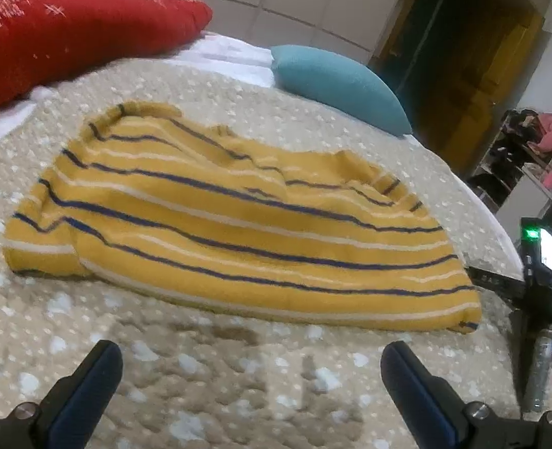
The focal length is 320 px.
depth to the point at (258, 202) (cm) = 24
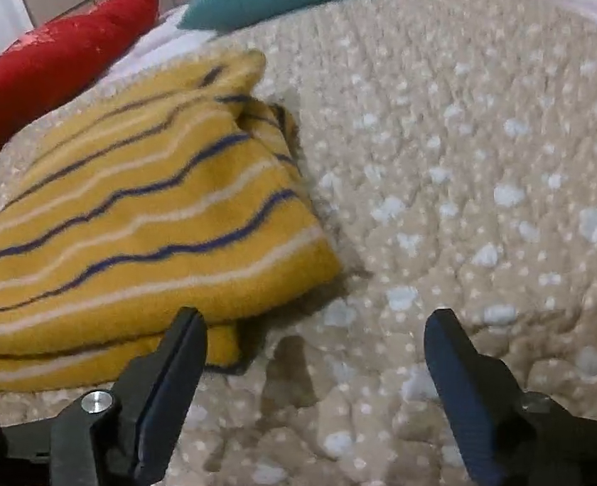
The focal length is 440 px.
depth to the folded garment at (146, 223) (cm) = 18
